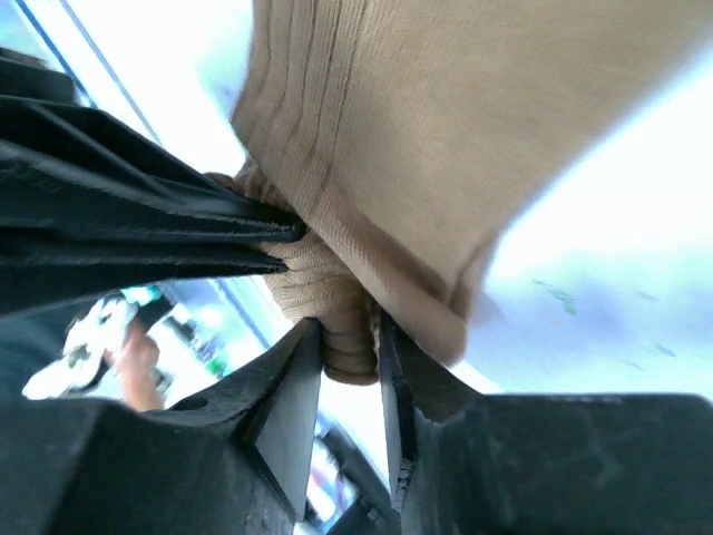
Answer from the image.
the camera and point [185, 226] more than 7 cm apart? yes
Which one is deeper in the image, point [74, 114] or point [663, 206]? Point [74, 114] is more distant.
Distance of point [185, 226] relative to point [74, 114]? 5.5 cm or so.
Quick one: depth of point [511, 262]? Its depth is about 10.3 cm.
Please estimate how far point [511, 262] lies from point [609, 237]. Estimated: 2.5 cm.
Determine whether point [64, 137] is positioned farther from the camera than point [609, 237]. yes
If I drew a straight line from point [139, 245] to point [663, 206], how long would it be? Approximately 11.4 cm.
